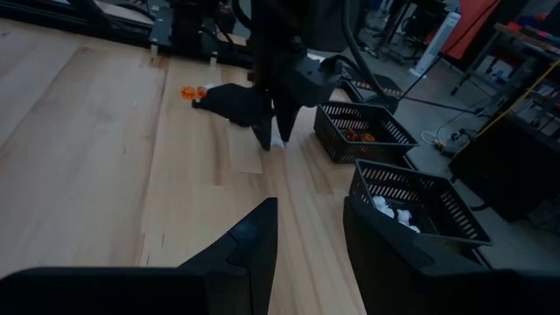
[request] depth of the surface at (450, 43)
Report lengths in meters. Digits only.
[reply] 4.06
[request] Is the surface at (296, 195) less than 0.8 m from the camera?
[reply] Yep
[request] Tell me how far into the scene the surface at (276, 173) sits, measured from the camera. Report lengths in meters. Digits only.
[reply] 0.38
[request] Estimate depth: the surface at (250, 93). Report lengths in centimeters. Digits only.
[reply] 34
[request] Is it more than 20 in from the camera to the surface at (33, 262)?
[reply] Nope
